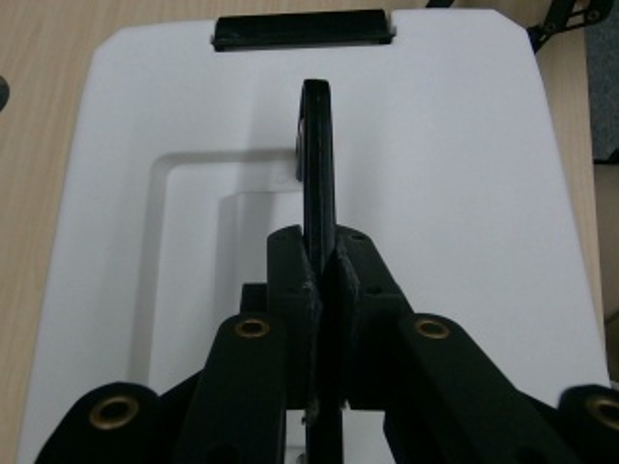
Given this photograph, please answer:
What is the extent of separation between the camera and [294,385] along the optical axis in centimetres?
7.9

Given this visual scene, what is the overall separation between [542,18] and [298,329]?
316 millimetres

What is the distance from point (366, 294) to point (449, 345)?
16 mm

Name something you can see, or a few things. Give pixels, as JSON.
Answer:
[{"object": "handle", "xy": [316, 145]}]

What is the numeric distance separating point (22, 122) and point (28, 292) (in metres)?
0.15

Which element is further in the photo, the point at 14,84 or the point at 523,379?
the point at 14,84

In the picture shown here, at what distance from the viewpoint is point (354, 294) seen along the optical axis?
7.8cm

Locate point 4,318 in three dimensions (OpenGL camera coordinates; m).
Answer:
(-0.237, -0.067, -0.307)

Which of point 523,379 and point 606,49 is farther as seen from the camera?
point 606,49

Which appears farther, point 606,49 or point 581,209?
point 606,49

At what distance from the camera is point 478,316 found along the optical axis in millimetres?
139

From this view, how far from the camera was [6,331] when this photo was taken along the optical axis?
305 mm

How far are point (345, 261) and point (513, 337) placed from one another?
0.252 feet

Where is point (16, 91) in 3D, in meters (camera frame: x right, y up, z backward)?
(-0.264, 0.126, -0.357)

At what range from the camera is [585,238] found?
1.082 feet

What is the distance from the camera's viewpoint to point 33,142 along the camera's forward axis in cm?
34.4

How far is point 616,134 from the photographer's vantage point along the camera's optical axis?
3.489 ft

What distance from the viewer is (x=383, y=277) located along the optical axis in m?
0.08
